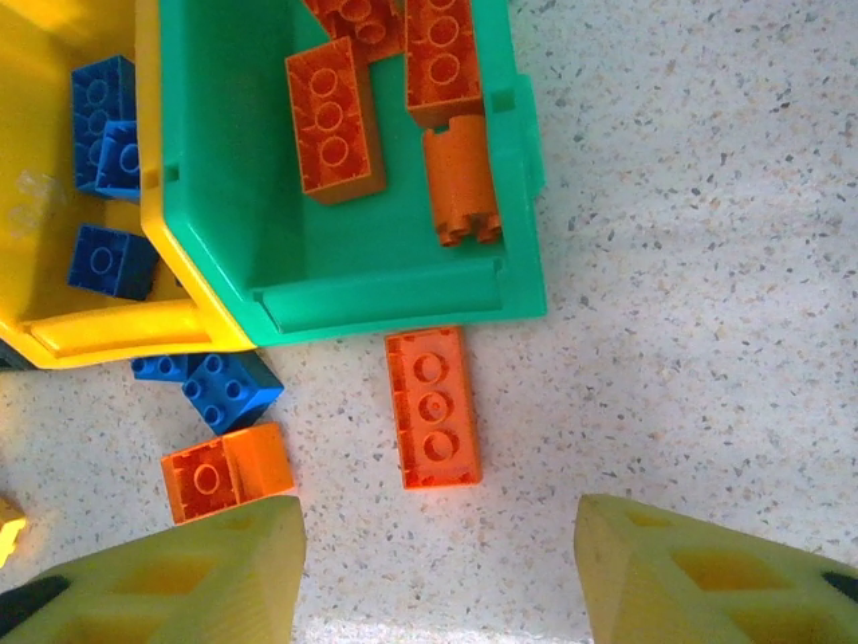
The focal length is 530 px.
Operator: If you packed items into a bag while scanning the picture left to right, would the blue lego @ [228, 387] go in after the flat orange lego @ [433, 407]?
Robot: No
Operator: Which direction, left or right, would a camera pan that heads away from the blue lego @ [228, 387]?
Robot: Right
